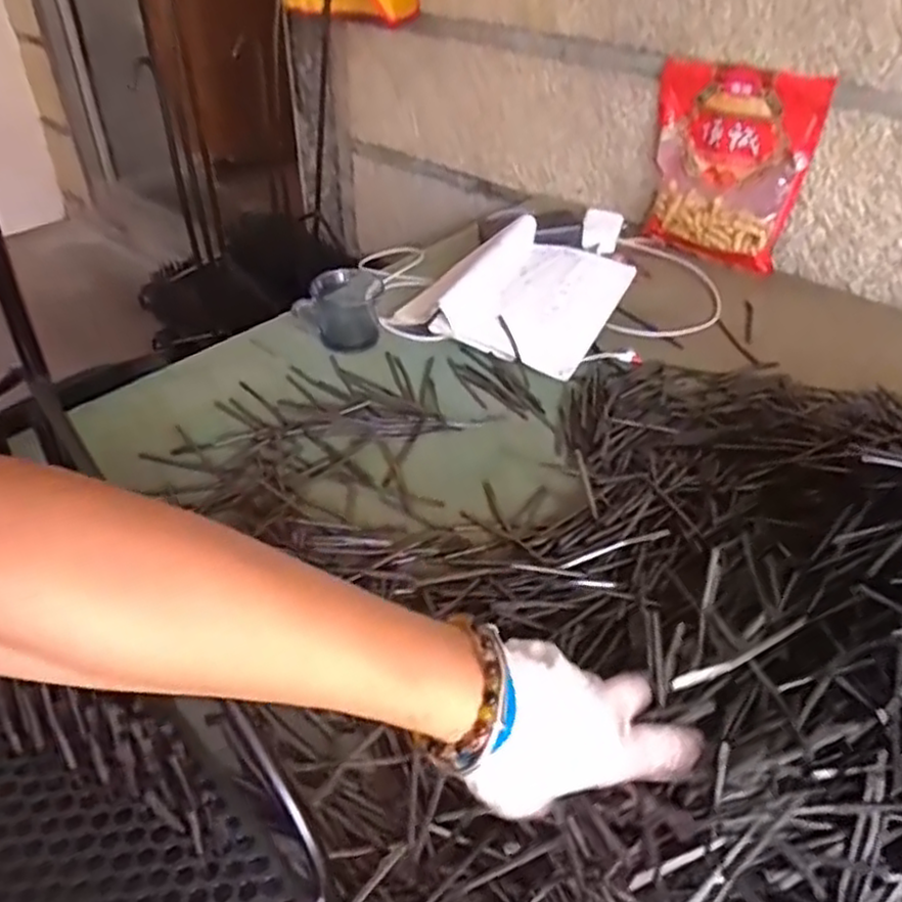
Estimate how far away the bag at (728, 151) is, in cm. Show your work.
Endpoints: (753, 66), (728, 262)
True size ≈ 25.3 cm
Size in pixels = sqrt((753 - 728)^2 + (262 - 66)^2) = 198 px
Focal length ≈ 740 px
Depth = focal length * true size / size in pixels = 740 * 25.3 / 198 = 94.6 cm
